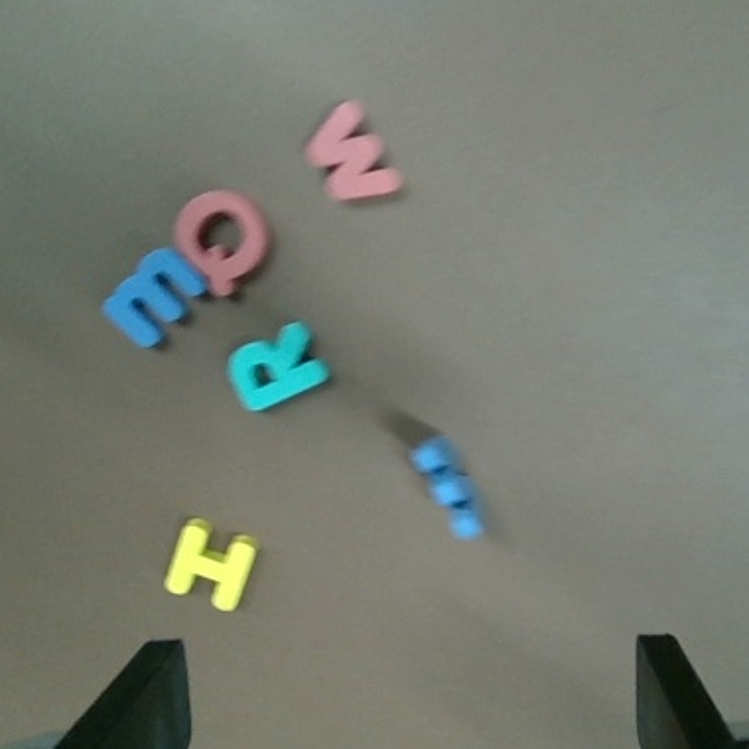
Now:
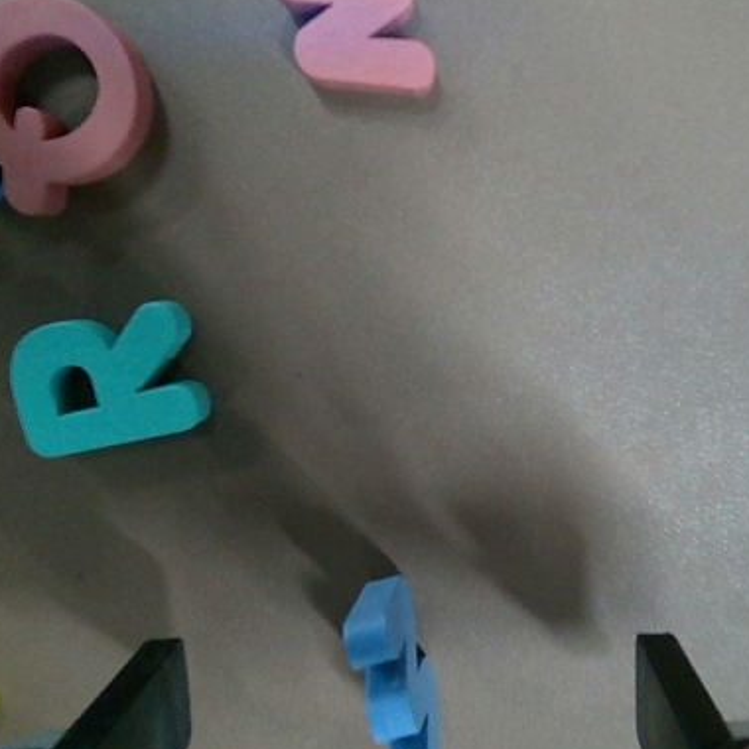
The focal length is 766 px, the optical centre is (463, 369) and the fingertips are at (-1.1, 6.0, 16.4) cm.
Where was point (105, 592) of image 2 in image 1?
[296, 475]
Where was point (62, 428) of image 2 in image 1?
[259, 395]
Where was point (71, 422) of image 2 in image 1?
[263, 391]
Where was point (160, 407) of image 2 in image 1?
[304, 374]
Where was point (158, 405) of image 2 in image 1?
[303, 373]
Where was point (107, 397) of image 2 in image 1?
[278, 375]
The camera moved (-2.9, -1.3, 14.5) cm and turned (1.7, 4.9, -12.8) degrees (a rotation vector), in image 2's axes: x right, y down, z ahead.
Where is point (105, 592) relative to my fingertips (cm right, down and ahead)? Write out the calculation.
Match in image 1: (296, 475)
Lens distortion: small
With the camera's turn undone = (296, 475) rotated by (-1.7, -4.9, 12.8) degrees = (203, 453)
Parallax in y = 453 - 592 = -139 px
Pixels from centre = 453 - 369 = 84 px
Depth = (focal length * move down - pixels from centre * move ahead) / parallax = (766 * (-1.3) - 84 * 14.5) / (-139) = (-995.8 - 1218) / (-139) = -2213.8 / (-139) = 15.9 cm
Right of the camera = (x - centre x) * depth / focal length = (105 - 463) * 15.9 / 766 = -7.4 cm
Down from the camera = (y - centre y) * depth / focal length = (592 - 369) * 15.9 / 766 = 4.6 cm
Offset = (right, down, depth) - fingertips = (-7.4, 4.6, 15.9) - (-1.1, 6.0, 16.4) = (-6.3, -1.4, -0.5) cm
Would the fingertips close on that exact spot? no
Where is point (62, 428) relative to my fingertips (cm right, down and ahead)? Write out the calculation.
Match in image 1: (259, 395)
Lens distortion: small
With the camera's turn undone = (259, 395) rotated by (-1.7, -4.9, 12.8) degrees = (184, 364)
Parallax in x = 184 - 62 = 122 px
Pixels from centre = 184 - 463 = -279 px
Depth = (focal length * move right - pixels from centre * move ahead) / parallax = (766 * (-2.9) - (-279) * 14.5) / 122 = (-2221.4 - (-4045.5)) / 122 = 1824.1 / 122 = 15.0 cm
Right of the camera = (x - centre x) * depth / focal length = (62 - 463) * 15.0 / 766 = -7.9 cm
Down from the camera = (y - centre y) * depth / focal length = (428 - 369) * 15.0 / 766 = 1.2 cm
Offset = (right, down, depth) - fingertips = (-7.9, 1.2, 15.0) - (-1.1, 6.0, 16.4) = (-6.8, -4.8, -1.4) cm
Would the fingertips close on that exact spot? no
